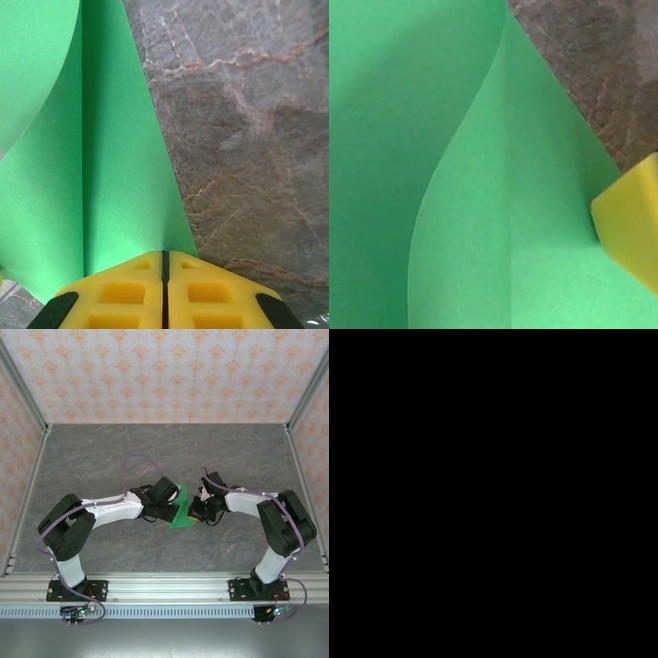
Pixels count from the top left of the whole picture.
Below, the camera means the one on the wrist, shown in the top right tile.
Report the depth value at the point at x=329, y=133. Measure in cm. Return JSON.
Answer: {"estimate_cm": 11.8}
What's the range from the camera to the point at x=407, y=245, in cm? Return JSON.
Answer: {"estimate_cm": 12.2}
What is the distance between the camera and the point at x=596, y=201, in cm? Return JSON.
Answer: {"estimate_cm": 13.3}
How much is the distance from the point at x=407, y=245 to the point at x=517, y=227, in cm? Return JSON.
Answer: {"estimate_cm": 2.9}
